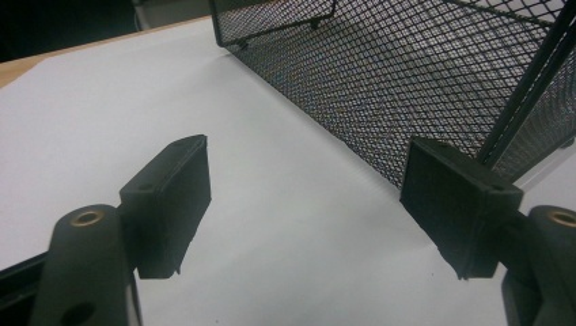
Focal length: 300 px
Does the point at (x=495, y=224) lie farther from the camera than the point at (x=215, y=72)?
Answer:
no
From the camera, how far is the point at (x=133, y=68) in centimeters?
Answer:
33.2 cm
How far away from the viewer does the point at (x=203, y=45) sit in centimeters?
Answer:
37.7 cm
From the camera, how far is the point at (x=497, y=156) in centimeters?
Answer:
11.7 cm
